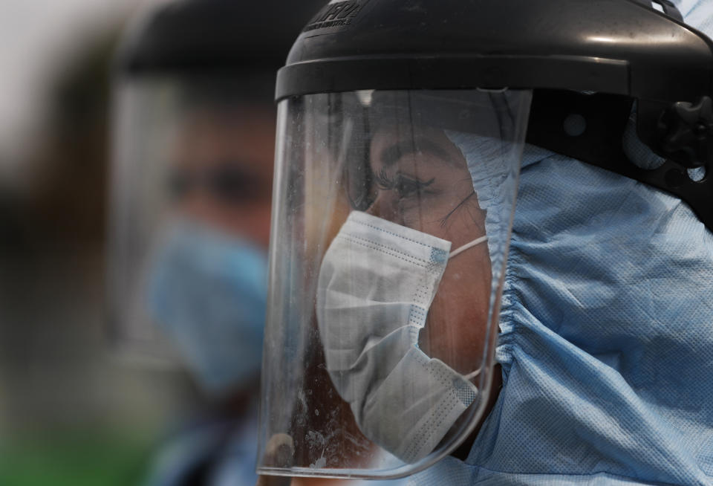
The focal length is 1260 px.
the blue surgical mask at [212, 303] depth: 94.9 cm.
